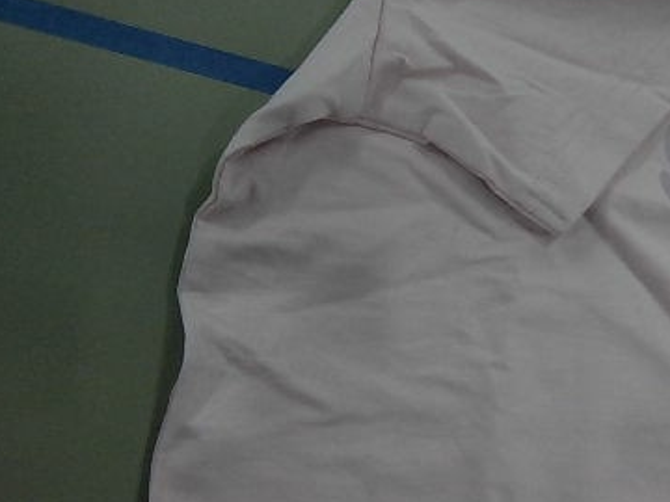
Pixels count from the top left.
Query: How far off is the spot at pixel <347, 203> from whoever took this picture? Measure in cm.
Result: Roughly 27.4 cm
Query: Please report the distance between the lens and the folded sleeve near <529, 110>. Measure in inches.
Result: Roughly 11.1 in
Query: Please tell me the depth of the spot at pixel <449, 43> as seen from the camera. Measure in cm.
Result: Roughly 28.6 cm
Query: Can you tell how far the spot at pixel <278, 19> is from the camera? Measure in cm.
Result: Roughly 28.5 cm
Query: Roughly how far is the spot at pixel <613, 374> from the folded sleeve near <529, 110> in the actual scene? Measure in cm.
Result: Roughly 9.1 cm
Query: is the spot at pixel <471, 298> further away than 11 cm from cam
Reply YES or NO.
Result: YES
